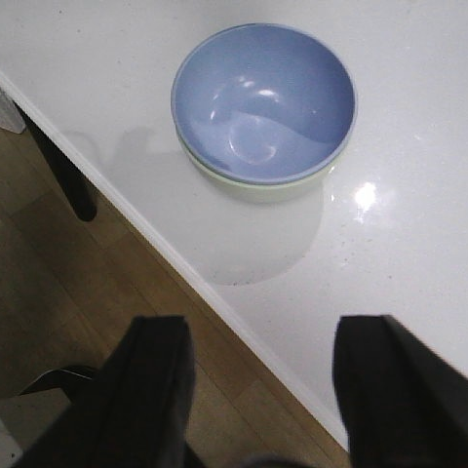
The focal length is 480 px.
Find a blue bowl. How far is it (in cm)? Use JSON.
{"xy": [262, 97], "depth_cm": 40.7}
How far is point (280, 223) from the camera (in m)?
0.383
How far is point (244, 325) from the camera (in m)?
0.346
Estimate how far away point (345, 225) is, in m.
0.382
